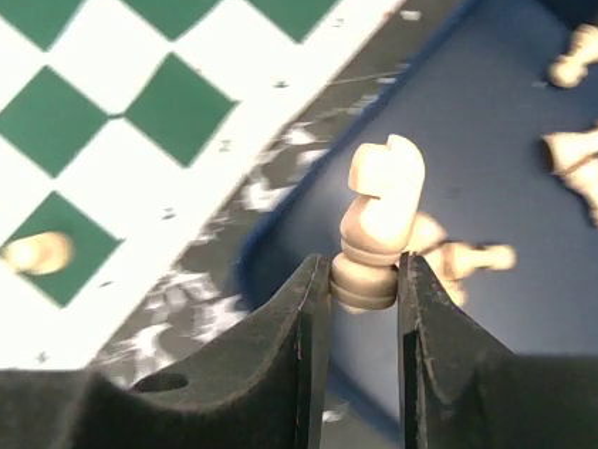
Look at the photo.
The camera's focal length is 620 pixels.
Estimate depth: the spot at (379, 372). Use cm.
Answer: 26.0 centimeters
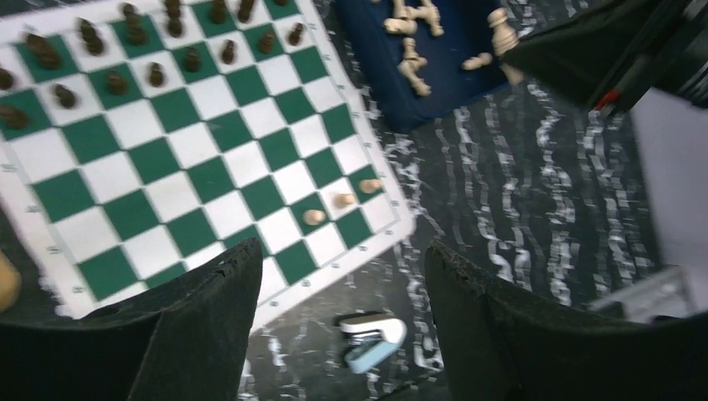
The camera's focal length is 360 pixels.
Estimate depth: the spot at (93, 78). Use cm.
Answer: 31.2 centimeters
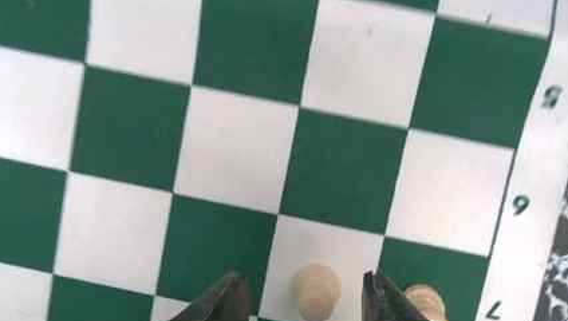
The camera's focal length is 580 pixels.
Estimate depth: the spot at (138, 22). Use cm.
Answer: 20.2 centimeters
